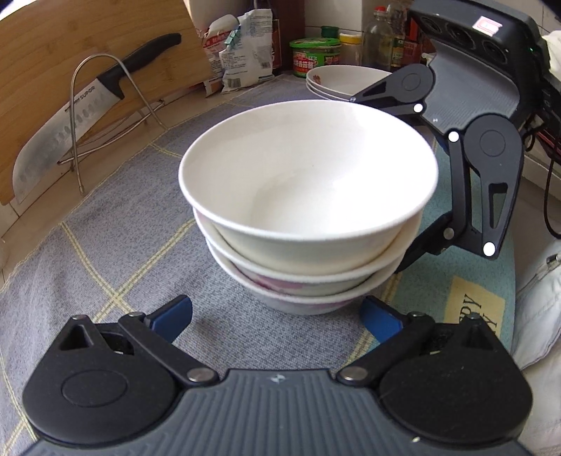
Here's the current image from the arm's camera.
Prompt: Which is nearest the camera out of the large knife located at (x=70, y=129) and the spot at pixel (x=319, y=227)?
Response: The spot at pixel (x=319, y=227) is closest.

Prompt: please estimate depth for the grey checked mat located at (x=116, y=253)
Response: The camera is 191 millimeters from the grey checked mat located at (x=116, y=253).

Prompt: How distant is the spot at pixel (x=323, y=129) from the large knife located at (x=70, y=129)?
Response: Just about 291 millimeters.

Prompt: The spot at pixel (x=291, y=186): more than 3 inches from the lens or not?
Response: Yes.

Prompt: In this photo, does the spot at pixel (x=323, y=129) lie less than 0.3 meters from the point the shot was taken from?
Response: Yes.

